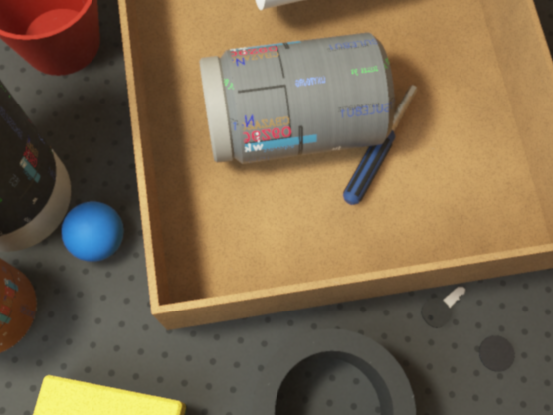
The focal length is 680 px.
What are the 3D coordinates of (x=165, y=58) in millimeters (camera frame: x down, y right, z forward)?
(-122, -90, 558)

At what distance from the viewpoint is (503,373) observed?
492 mm

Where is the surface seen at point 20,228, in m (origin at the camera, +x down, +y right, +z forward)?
(0.014, -0.176, 0.474)

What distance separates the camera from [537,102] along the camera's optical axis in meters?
0.507

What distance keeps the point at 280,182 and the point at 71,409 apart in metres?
0.218

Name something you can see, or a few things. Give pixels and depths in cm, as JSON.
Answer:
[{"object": "screwdriver", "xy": [375, 156], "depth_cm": 52.1}, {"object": "jar", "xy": [298, 98], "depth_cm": 46.2}, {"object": "cup", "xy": [41, 9], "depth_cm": 56.2}, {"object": "key", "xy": [440, 309], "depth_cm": 50.2}]

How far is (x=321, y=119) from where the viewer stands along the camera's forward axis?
18.48 inches

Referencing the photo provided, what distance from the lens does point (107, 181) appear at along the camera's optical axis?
52.8cm

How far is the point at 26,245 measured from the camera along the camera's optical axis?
505 mm

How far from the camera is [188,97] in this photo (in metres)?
0.548

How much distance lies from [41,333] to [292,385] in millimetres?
183

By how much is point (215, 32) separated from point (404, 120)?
0.172 m

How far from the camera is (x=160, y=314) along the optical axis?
43.0cm

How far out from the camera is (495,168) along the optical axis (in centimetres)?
53.7
